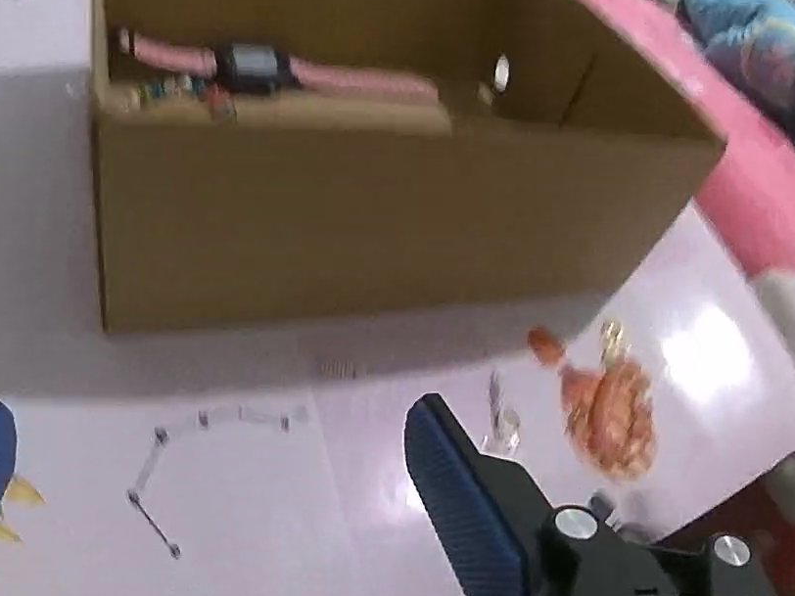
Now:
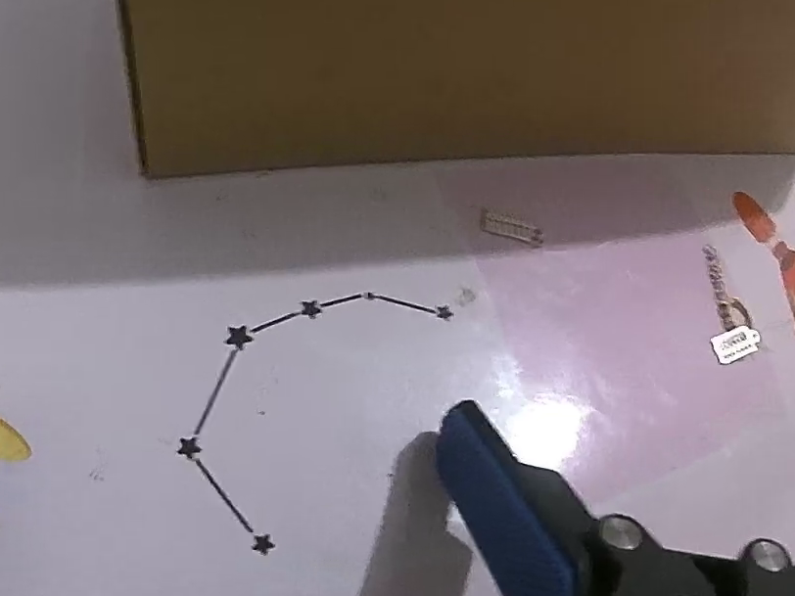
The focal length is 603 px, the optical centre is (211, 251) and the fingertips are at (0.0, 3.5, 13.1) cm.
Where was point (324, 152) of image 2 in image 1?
[217, 322]
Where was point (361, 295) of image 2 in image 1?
[235, 412]
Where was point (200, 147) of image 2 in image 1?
[140, 319]
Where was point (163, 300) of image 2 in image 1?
[114, 413]
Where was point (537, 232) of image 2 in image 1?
[354, 372]
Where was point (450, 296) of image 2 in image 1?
[291, 413]
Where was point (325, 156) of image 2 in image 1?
[218, 324]
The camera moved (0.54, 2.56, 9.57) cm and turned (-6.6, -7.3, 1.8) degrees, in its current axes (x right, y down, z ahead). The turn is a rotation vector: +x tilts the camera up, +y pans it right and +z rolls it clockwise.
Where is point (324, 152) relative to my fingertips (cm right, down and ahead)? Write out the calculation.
In image 1: (217, 322)
Lens distortion: small
Without the rotation = (217, 322) rotated by (6.6, 7.3, -1.8) degrees = (295, 251)
Shift in y = 251 - 152 = 99 px
Pixels from centre = 251 - 251 = 0 px
Depth = (focal length · move down - pixels from centre · move ahead) / shift = (603 · 2.56 - 0 · 9.57) / 99 = (1543.68 - 0) / 99 = 1543.68 / 99 = 15.6 cm
Right of the camera = (x - centre x) · depth / focal length = (324 - 211) · 15.6 / 603 = 2.9 cm
Down from the camera = (y - centre y) · depth / focal length = (152 - 251) · 15.6 / 603 = -2.6 cm
Offset = (right, down, depth) - fingertips = (2.9, -2.6, 15.6) - (0.0, 3.5, 13.1) = (2.9, -6.1, 2.5) cm
Between the fingers? no
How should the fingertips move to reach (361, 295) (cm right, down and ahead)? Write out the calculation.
In image 1: (235, 412)
Lens distortion: small
Without the rotation = (235, 412) rotated by (6.6, 7.3, -1.8) degrees = (315, 339)
Shift in x = 315 - 361 = -46 px
Pixels from centre = 315 - 211 = 104 px
Depth = (focal length · move right - pixels from centre · move ahead) / shift = (603 · 0.54 - 104 · 9.57) / (-46) = (325.62 - 995.28) / (-46) = -669.66 / (-46) = 14.6 cm
Right of the camera = (x - centre x) · depth / focal length = (361 - 211) · 14.6 / 603 = 3.6 cm
Down from the camera = (y - centre y) · depth / focal length = (295 - 251) · 14.6 / 603 = 1.1 cm
Offset = (right, down, depth) - fingertips = (3.6, 1.1, 14.6) - (0.0, 3.5, 13.1) = (3.6, -2.4, 1.5) cm
Between the fingers? no
